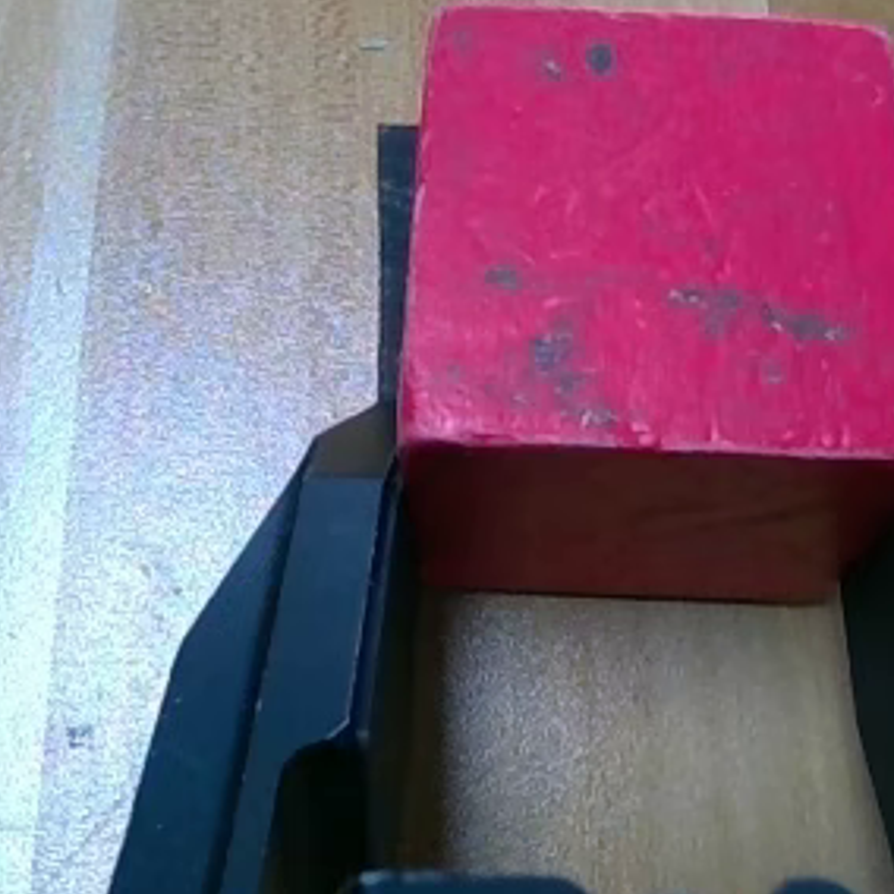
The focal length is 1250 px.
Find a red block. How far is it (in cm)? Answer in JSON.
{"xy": [659, 275], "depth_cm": 9.7}
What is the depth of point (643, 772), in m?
0.12
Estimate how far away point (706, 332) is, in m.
0.10
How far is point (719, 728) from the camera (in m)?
0.12
